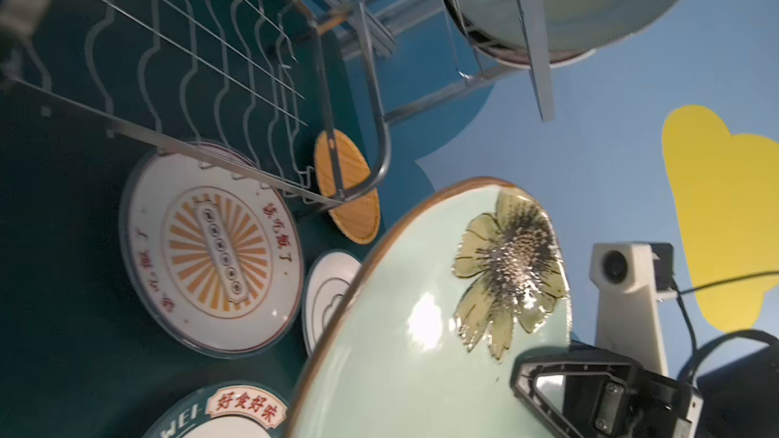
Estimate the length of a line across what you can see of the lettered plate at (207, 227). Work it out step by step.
True size ≈ 18.2 cm
Edges: (121, 229), (301, 291)
Apparent size = sqrt((301 - 121)^2 + (291 - 229)^2) = 190 px
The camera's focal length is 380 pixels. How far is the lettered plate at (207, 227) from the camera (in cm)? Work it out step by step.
Distance = focal length * true size / apparent size = 380 * 18.2 / 190 = 36.4 cm
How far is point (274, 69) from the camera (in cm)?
48.2
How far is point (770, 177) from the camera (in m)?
0.589
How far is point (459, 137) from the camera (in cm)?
74.5
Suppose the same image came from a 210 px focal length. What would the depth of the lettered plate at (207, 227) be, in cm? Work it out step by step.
Distance = focal length * true size / apparent size = 210 * 18.2 / 190 = 20.1 cm
